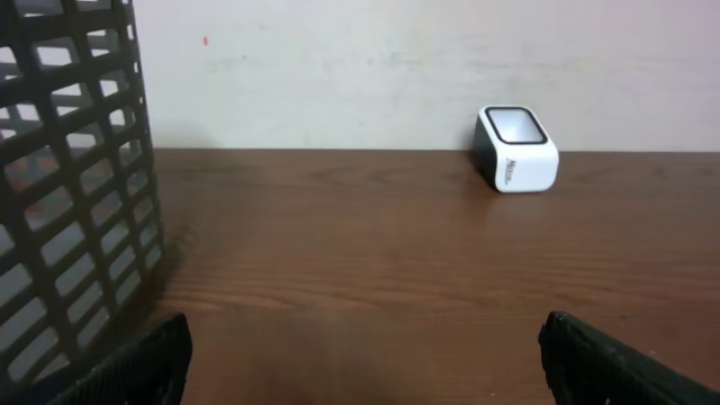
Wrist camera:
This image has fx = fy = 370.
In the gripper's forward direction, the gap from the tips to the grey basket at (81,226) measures eleven centimetres.
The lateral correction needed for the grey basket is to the left.
